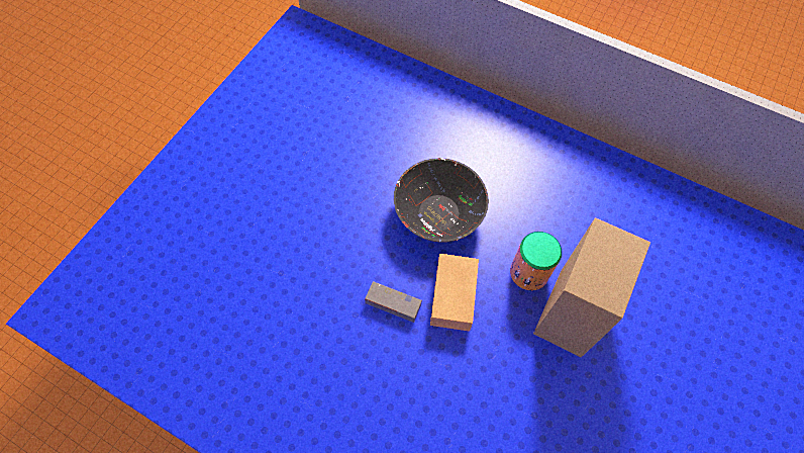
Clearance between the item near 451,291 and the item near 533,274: 6.5 centimeters
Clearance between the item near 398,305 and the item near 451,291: 2.0 centimeters
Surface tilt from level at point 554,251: 1°
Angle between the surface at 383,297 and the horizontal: 0°
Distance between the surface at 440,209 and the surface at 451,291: 19.5 centimeters
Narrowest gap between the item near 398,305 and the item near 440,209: 10.7 centimeters
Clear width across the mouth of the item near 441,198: 17.4 centimeters
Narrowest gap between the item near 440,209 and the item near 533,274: 8.3 centimeters
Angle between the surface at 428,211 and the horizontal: 0°
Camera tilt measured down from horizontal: 64°
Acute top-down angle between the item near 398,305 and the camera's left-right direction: 22°
